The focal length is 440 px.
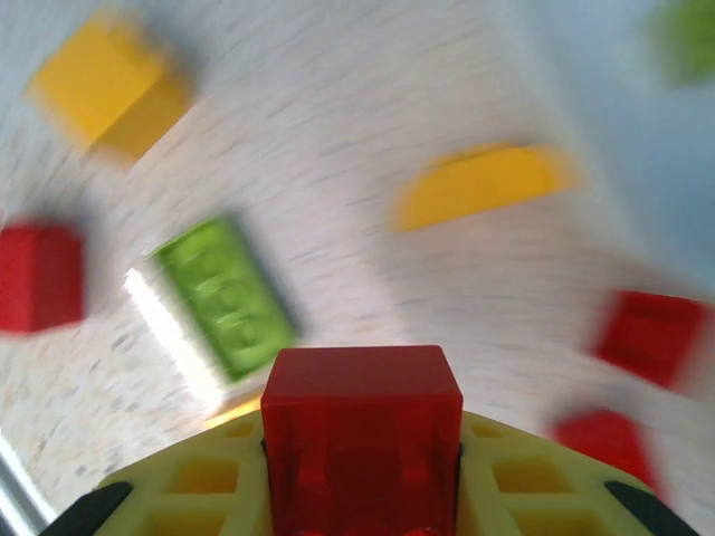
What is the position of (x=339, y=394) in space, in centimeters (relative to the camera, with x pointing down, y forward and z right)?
(1.8, 6.6, -0.3)

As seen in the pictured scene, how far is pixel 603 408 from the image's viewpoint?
0.621ft

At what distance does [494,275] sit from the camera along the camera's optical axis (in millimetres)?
187

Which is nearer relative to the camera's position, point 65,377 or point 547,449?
point 547,449

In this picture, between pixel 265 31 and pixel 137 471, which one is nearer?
pixel 137 471

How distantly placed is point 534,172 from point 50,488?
242mm

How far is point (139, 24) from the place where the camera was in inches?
7.16

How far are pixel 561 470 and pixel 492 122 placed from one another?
15.3cm

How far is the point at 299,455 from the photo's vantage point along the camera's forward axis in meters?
0.069

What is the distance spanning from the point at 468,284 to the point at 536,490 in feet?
0.424

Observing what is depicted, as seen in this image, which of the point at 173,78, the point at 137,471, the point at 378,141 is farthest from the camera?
the point at 378,141

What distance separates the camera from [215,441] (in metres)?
0.075

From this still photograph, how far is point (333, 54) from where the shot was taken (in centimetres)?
18.2

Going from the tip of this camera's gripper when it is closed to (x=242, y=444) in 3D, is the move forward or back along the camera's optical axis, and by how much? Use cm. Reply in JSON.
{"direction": "back", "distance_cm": 1.9}

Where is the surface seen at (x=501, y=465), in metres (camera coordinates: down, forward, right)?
(0.030, 0.068, 0.022)

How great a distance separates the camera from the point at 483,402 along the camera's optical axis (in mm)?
190

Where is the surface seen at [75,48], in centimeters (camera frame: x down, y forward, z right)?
(-7.9, 15.2, -10.0)

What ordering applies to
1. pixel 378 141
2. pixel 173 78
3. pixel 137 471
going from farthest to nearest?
pixel 378 141
pixel 173 78
pixel 137 471

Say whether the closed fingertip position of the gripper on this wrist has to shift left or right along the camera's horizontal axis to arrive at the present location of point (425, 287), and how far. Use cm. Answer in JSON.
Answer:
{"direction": "right", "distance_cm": 2.7}

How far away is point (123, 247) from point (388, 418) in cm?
16.4

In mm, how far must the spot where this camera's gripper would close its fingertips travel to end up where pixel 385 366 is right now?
26

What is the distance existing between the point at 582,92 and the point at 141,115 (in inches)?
6.91

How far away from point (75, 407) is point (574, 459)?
0.666ft

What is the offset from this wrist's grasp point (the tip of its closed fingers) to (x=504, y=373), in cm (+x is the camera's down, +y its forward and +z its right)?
(0.9, 9.6, 6.2)

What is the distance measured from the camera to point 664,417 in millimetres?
190

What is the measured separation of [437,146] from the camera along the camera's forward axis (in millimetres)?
184
